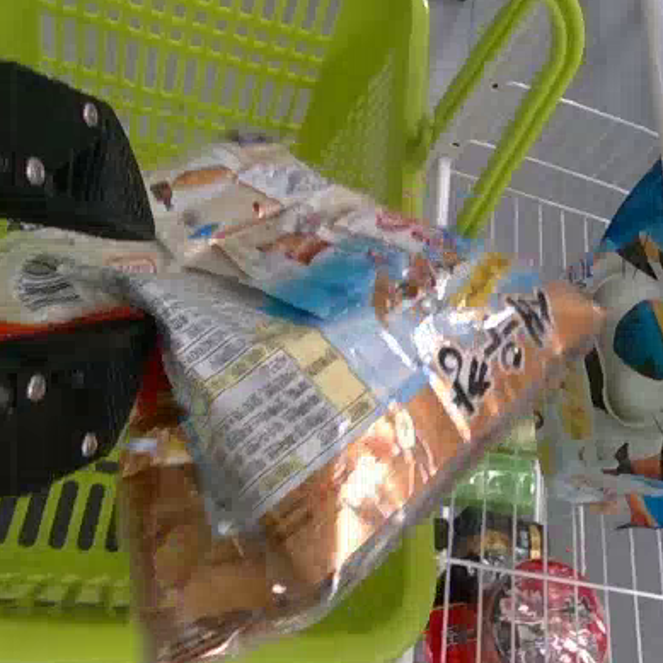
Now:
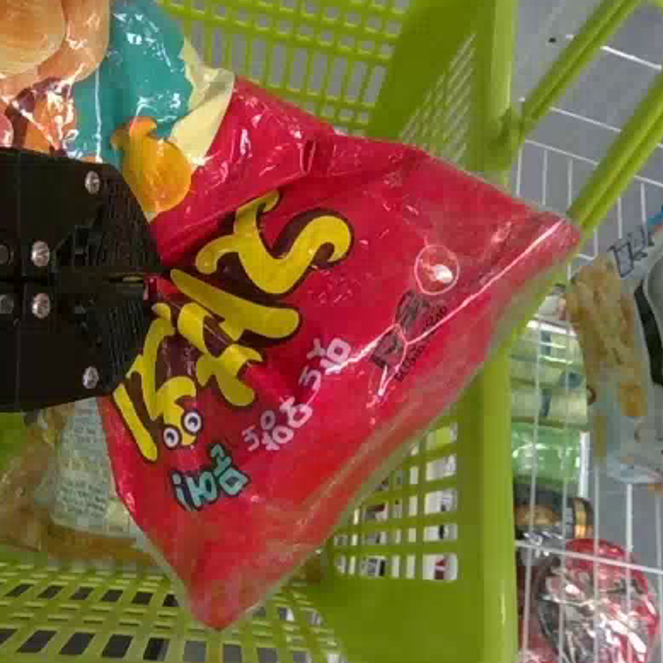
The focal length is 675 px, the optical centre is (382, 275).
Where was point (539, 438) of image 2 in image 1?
[494, 465]
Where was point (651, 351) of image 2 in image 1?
[591, 376]
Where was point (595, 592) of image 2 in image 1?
[546, 610]
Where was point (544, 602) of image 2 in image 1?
[498, 623]
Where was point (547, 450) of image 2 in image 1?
[503, 477]
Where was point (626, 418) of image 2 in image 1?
[571, 440]
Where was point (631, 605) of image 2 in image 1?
[581, 623]
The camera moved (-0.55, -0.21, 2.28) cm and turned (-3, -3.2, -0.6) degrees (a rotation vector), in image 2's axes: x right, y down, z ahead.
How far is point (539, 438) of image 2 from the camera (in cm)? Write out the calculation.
Same point in image 1: (494, 465)
Lens distortion: small
With the camera's turn undone = (494, 465) rotated by (3, 3.2, 0.6) degrees = (530, 431)
Parallax in x = 530 - 539 = -9 px, too small to triangulate
Depth by eye ≈ 71.8 cm
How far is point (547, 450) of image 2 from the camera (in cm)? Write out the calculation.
Same point in image 1: (503, 477)
Lens distortion: small
With the camera's turn undone = (503, 477) rotated by (3, 3.2, 0.6) degrees = (538, 443)
Parallax in x = 538 - 547 = -9 px, too small to triangulate
Depth by eye ≈ 71.6 cm
